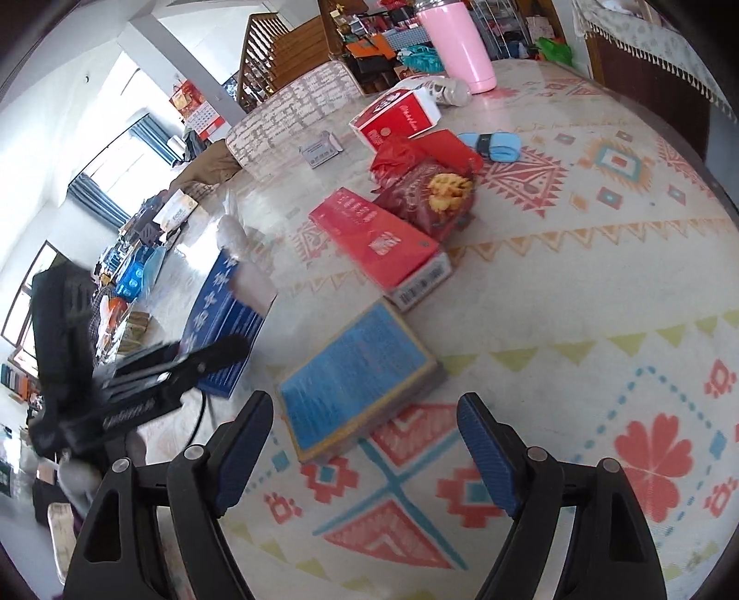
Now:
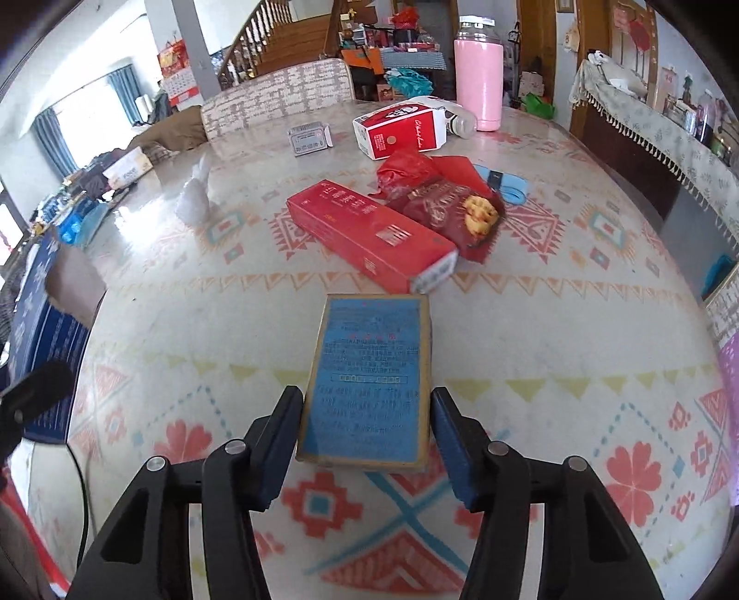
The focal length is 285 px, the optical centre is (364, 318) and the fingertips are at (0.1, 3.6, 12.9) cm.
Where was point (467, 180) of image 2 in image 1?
[449, 153]
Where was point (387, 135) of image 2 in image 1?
[380, 128]
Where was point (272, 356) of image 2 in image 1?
[297, 354]
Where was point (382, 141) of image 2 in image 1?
[377, 136]
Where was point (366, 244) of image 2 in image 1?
[360, 255]
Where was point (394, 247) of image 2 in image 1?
[383, 256]
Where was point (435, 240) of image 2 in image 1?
[419, 242]
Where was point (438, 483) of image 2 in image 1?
[422, 456]
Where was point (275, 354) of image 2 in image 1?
[299, 352]
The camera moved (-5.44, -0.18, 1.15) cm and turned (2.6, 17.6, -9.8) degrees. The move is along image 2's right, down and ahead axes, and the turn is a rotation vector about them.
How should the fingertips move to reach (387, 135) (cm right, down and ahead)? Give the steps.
Match in image 1: (380, 128)
Lens distortion: too large to triangulate
Estimated depth ≈ 25.4 cm
Right of the camera ≈ 2.5 cm
Down from the camera ≈ -19.4 cm
From the fingertips = (right, down, depth) - fingertips = (2.5, -19.4, 25.4) - (0.1, 3.6, 12.9) = (2.4, -23.0, 12.5) cm
Between the fingers? no
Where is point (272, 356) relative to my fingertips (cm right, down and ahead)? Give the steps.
Match in image 1: (297, 354)
Lens distortion: small
Without the rotation = (297, 354) rotated by (-2.6, -17.6, 9.8) degrees = (186, 351)
Disparity in x = 186 - 272 = -86 px
Pixels from centre = 186 - 364 = -178 px
Depth = (focal length · move right - pixels from centre · move ahead) / disparity = (285 · (-5.44) - (-178) · 1.15) / (-86) = (-1550.4 - (-204.7)) / (-86) = -1345.7 / (-86) = 15.6 cm
Right of the camera ≈ -5.2 cm
Down from the camera ≈ 2.2 cm
From the fingertips = (right, down, depth) - fingertips = (-5.2, 2.2, 15.6) - (0.1, 3.6, 12.9) = (-5.3, -1.4, 2.7) cm
Between the fingers? no
